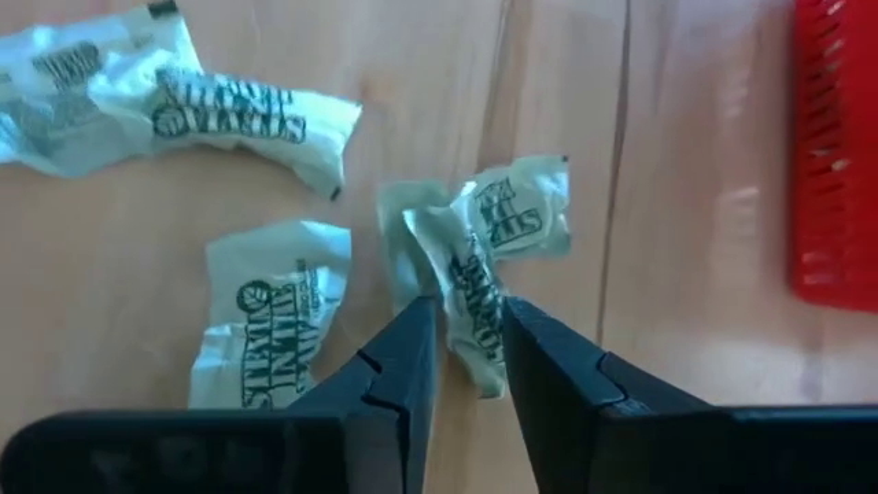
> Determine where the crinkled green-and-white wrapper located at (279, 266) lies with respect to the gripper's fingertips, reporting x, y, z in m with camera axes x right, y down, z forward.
(-0.048, -0.013, -0.002)
